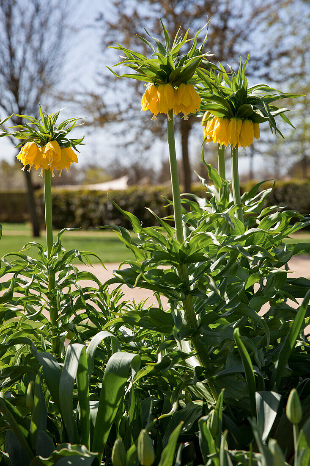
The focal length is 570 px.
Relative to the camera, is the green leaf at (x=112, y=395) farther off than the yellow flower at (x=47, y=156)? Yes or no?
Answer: no
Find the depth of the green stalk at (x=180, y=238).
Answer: 108.3 cm
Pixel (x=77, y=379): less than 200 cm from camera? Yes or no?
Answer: yes
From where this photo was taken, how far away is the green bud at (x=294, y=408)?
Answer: 78.9 cm
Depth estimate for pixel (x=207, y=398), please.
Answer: 108.6 cm
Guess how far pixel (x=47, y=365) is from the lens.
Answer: 102.7 cm
